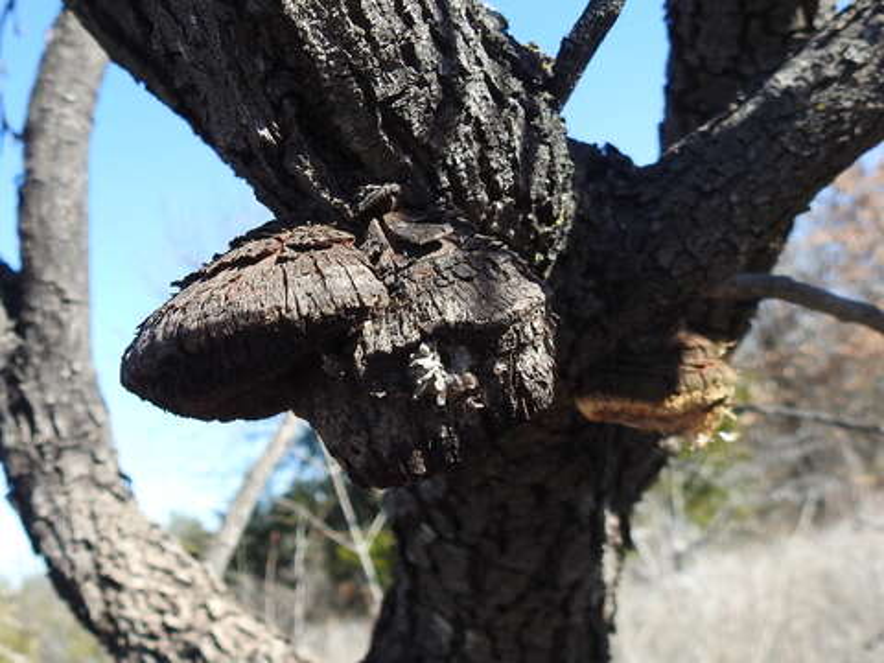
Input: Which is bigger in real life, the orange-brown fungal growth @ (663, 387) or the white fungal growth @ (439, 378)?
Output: the orange-brown fungal growth
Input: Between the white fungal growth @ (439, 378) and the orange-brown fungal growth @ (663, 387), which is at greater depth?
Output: the orange-brown fungal growth
